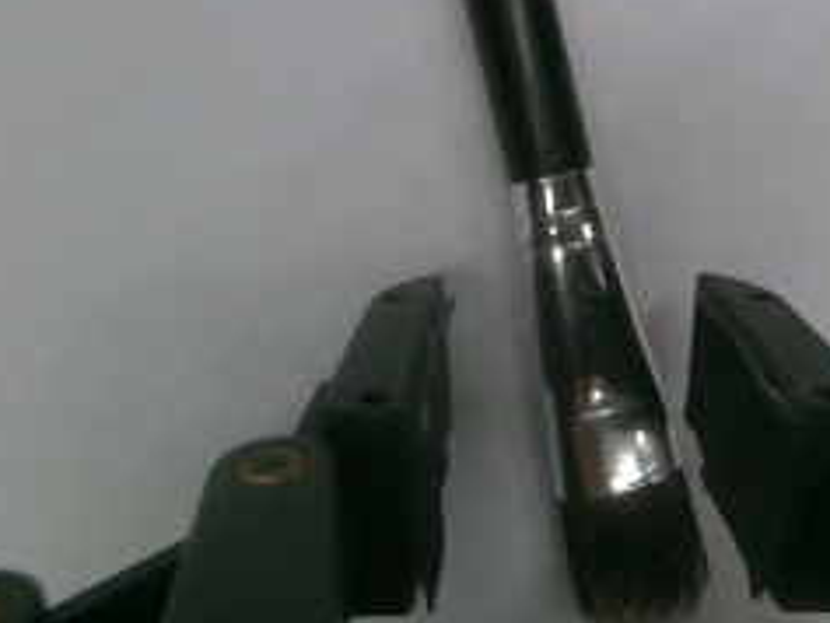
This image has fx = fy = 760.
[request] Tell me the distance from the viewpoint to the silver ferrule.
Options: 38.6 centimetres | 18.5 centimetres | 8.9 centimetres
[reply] 8.9 centimetres
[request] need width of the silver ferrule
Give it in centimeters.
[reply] 1.1 centimetres
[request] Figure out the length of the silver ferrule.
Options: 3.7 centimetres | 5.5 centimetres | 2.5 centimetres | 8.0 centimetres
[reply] 3.7 centimetres
